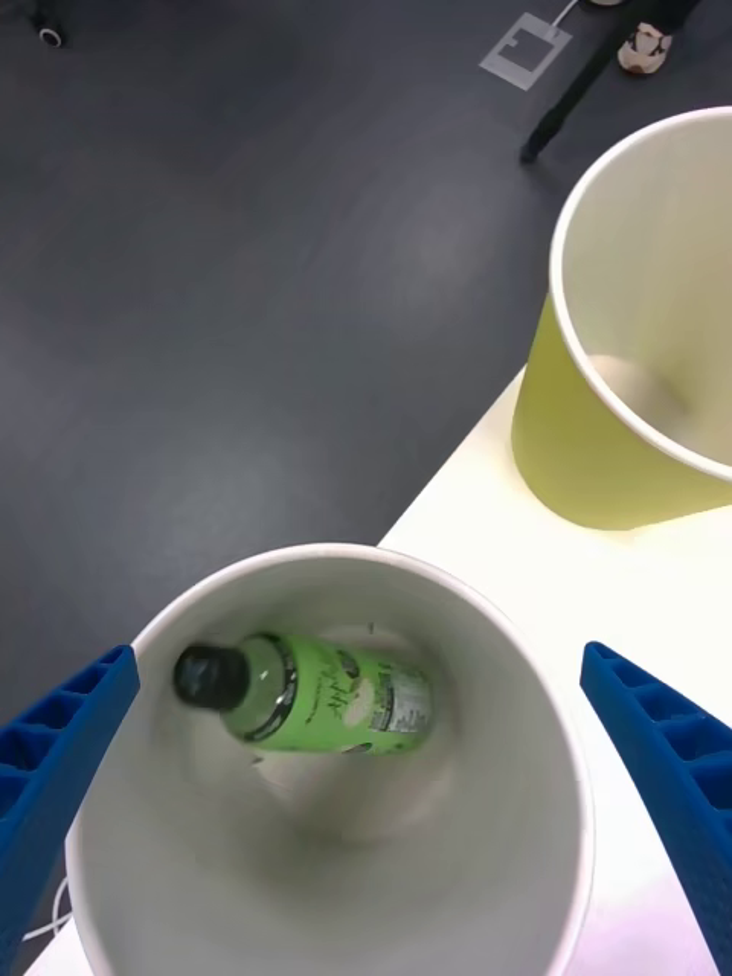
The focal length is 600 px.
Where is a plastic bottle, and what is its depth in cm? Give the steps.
Location: (327, 709)
Edges: (301, 752), (304, 636)
Size in the image = √((304 − 301)² + (752 − 636)²) = 116 px
Physical size ≈ 5.9 cm
Distance = focal length × physical size ÷ size in the image = 600 × 5.9 ÷ 116 = 30.5 cm
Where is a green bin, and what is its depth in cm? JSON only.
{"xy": [595, 458], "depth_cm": 34.0}
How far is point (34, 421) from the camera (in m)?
1.342
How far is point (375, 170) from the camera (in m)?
1.481
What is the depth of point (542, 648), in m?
0.464
